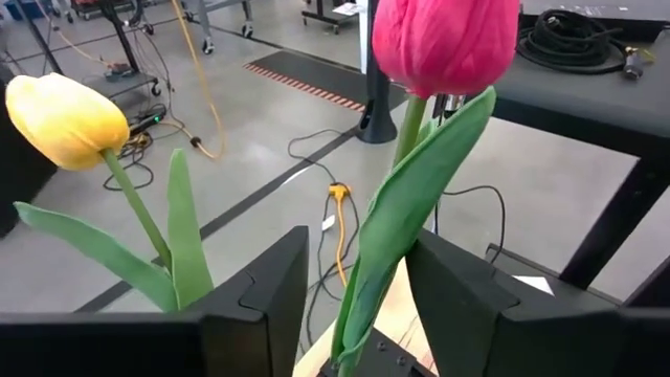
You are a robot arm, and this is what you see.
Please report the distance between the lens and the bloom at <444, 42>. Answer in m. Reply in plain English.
I'd estimate 0.08m.
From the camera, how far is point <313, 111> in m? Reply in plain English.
Looks like 2.41m.
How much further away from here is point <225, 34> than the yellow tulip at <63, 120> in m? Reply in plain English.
About 3.71m further away.
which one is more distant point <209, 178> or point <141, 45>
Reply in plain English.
My answer is point <141, 45>.
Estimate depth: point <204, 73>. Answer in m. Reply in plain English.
I'd say 3.02m.
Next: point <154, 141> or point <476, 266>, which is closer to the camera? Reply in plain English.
That's point <476, 266>.
